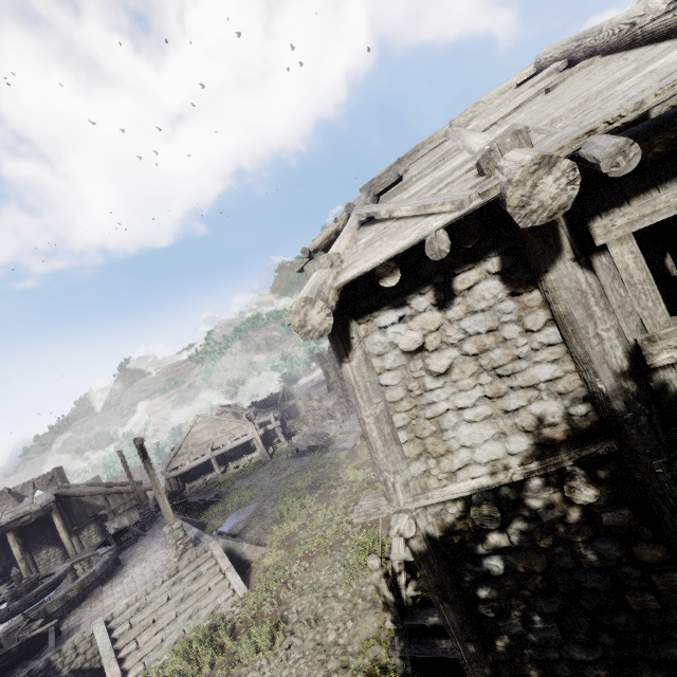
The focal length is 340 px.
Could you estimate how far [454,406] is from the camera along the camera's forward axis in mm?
4105

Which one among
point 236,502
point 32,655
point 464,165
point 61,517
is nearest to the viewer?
point 464,165

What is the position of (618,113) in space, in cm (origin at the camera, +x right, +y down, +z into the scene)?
(229, -184, 277)

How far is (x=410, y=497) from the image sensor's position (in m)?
4.29

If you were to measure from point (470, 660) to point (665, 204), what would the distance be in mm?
5468

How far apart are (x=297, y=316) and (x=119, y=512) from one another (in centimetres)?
3156

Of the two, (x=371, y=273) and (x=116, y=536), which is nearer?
(x=371, y=273)

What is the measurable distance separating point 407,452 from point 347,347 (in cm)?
156

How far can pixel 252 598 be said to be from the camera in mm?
10688

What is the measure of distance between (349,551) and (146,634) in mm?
6551

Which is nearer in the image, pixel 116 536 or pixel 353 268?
pixel 353 268

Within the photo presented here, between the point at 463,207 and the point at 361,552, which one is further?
the point at 361,552

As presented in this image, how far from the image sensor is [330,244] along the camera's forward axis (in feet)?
33.4

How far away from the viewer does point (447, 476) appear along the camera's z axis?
4.17m

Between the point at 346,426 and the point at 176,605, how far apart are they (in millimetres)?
15843

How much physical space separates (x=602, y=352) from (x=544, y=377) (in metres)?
0.57

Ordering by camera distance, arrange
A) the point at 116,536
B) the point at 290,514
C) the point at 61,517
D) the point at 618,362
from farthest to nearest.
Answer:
the point at 61,517
the point at 116,536
the point at 290,514
the point at 618,362

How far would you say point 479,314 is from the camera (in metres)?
3.91

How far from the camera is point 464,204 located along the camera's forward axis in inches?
130

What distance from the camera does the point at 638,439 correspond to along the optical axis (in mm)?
3264

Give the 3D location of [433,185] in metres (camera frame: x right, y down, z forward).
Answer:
(1.34, -2.16, 4.77)

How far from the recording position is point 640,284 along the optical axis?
3.35 meters

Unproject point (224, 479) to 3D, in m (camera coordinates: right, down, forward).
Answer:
(-10.18, 12.65, 30.31)
